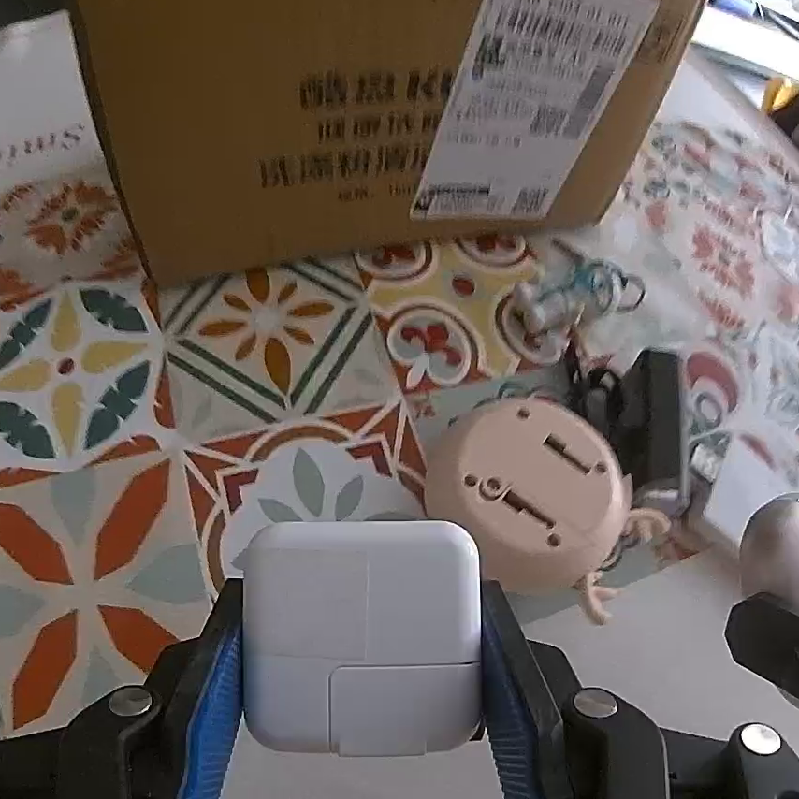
1. Looking at the white charger, how wide is it, in centimeters?
~3.8 cm.
2. What's the distance to the white charger from the camera position, in centimeters?
~8.7 cm.
